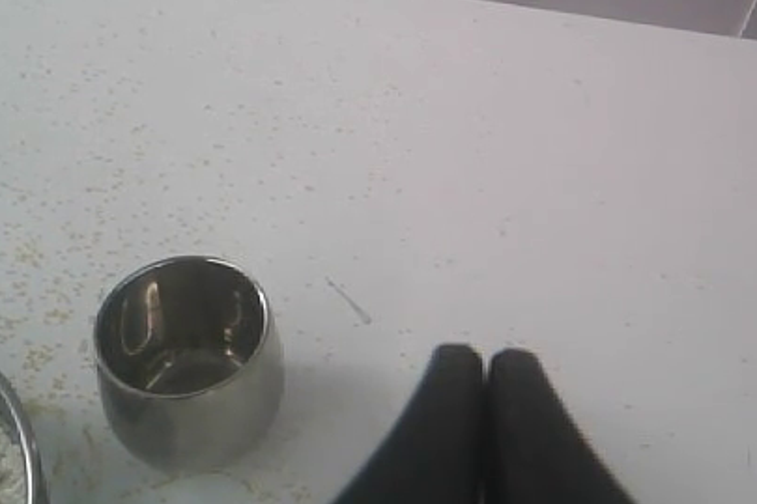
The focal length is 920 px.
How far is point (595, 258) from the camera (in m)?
0.51
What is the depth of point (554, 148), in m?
0.56
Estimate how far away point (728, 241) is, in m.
0.53
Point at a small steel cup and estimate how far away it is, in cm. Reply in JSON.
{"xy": [191, 357], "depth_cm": 42.1}
